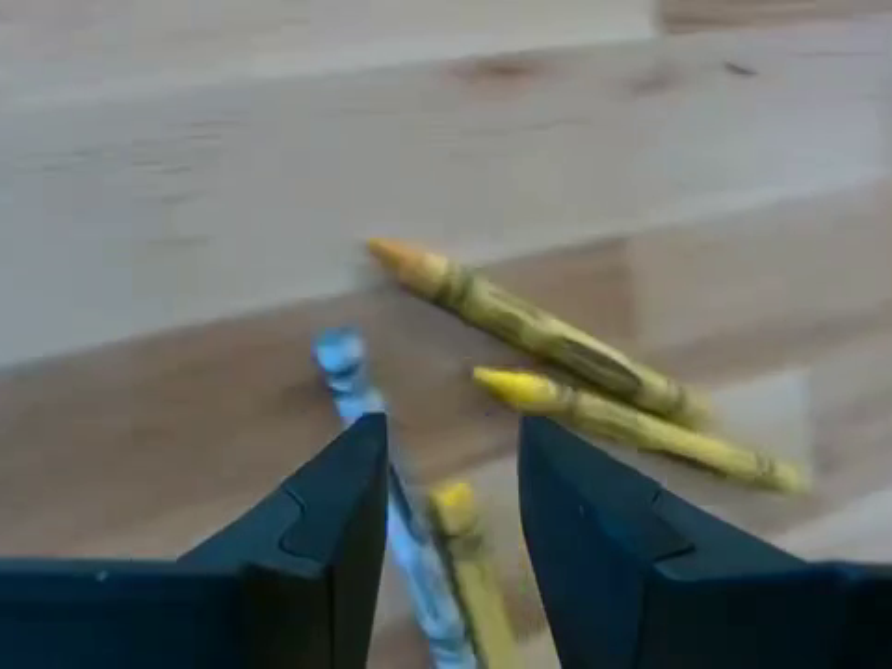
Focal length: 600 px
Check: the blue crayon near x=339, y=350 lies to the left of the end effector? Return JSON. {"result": true}
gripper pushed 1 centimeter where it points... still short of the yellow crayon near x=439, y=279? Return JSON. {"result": true}
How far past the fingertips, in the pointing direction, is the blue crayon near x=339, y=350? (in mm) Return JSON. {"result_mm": 15}
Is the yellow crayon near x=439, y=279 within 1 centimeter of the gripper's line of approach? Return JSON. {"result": false}
